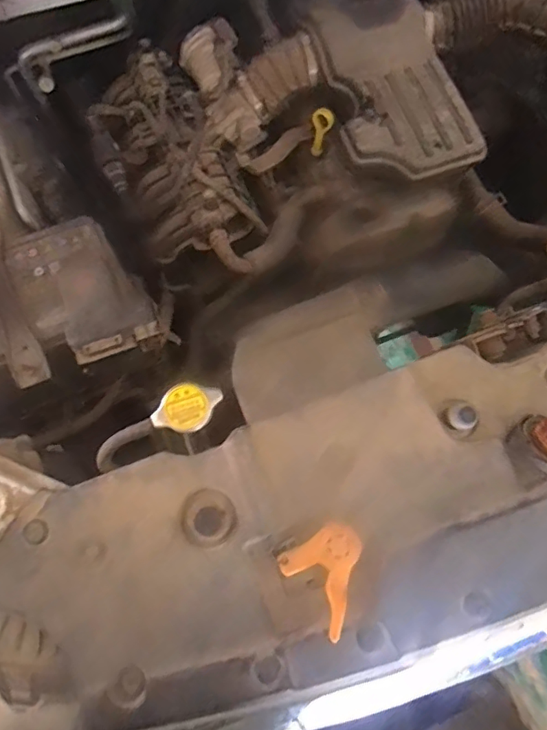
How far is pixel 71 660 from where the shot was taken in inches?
15.33

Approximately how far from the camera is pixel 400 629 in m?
0.390

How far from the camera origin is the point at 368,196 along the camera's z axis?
66.9cm

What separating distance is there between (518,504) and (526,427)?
63 mm

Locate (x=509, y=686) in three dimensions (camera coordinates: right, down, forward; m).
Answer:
(0.830, 1.130, 1.808)

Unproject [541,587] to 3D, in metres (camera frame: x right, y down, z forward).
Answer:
(0.204, 0.170, 0.392)

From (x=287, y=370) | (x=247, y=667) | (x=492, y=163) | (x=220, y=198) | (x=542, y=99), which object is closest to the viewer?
(x=247, y=667)

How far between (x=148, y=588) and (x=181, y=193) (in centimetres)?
45.8

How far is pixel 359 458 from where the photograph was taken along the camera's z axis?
0.429m

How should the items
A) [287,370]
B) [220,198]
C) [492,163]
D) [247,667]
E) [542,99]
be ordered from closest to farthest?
[247,667]
[287,370]
[220,198]
[542,99]
[492,163]

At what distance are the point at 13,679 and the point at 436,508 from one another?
35.4cm

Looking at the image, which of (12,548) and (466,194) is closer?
(12,548)

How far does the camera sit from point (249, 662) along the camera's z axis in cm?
38.3

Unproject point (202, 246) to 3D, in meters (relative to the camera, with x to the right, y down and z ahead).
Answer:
(-0.092, -0.154, 0.666)

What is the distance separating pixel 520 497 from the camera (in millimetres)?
415

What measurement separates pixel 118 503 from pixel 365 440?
0.210 m

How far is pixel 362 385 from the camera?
446 millimetres

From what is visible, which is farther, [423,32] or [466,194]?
[466,194]

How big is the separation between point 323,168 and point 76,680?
24.91 inches

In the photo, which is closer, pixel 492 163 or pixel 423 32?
pixel 423 32

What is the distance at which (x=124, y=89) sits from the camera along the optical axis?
0.701m

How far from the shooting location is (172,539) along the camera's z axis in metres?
0.415

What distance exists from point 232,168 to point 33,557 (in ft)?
1.671
